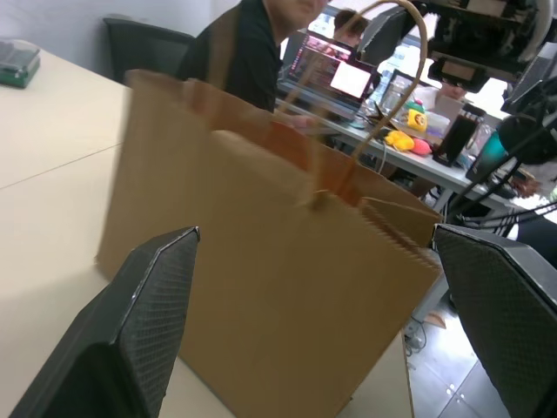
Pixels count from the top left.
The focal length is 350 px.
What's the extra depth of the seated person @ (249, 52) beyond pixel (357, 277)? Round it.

69 cm

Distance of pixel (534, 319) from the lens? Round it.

6 cm

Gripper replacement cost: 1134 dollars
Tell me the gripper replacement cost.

1134 dollars

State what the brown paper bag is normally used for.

It is normally used for carrying shopping or other items.

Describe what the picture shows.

A brown paper bag with a looped handle sits between two dark gripper fingers at a pale table, with people and laptops in the background.

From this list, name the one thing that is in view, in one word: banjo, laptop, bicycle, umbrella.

Laptop

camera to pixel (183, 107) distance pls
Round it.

20 cm

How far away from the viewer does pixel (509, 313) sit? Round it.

7 cm

